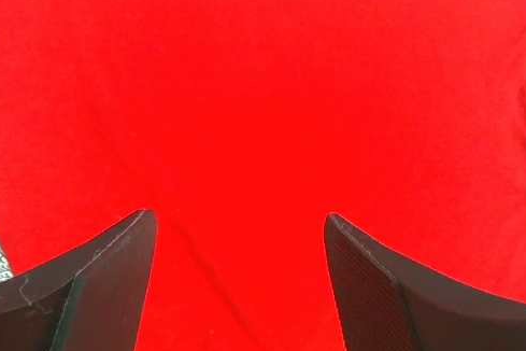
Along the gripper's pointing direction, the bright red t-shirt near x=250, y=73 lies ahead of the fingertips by 0.161 m.
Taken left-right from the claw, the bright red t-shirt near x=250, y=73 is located 0.007 m right.
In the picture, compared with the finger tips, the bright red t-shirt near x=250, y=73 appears higher.
